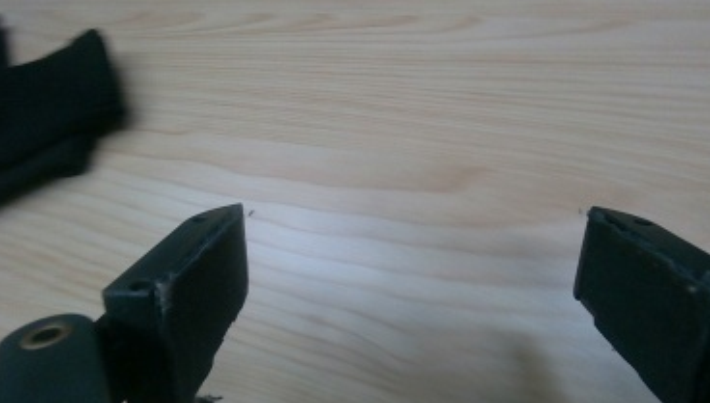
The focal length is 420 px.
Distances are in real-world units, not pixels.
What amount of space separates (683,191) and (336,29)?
0.569ft

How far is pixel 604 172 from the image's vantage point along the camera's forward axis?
0.145 m

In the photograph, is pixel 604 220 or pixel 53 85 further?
pixel 53 85

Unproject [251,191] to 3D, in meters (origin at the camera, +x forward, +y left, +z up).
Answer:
(0.170, 0.041, 0.004)

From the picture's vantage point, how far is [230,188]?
17.3 centimetres

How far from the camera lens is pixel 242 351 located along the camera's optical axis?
0.133 metres

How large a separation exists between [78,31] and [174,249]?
280 millimetres

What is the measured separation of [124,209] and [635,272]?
0.181 meters

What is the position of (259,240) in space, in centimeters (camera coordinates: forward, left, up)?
(15.6, 3.5, -1.4)

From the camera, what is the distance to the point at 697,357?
0.062m

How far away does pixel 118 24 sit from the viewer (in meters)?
0.276

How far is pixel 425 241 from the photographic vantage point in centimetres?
14.3

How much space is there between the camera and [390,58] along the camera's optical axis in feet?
0.664

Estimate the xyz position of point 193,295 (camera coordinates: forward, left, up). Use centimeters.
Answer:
(7.4, 2.8, -1.7)

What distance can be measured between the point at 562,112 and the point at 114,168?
0.196 metres

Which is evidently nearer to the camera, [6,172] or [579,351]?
[579,351]

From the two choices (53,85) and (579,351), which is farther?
(53,85)

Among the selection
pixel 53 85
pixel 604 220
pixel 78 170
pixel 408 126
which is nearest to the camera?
pixel 604 220

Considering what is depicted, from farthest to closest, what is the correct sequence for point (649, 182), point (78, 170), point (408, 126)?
1. point (78, 170)
2. point (408, 126)
3. point (649, 182)

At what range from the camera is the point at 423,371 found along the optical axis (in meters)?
0.119

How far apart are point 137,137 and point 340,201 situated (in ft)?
0.369

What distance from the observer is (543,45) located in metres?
0.189

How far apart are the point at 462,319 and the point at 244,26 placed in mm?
206
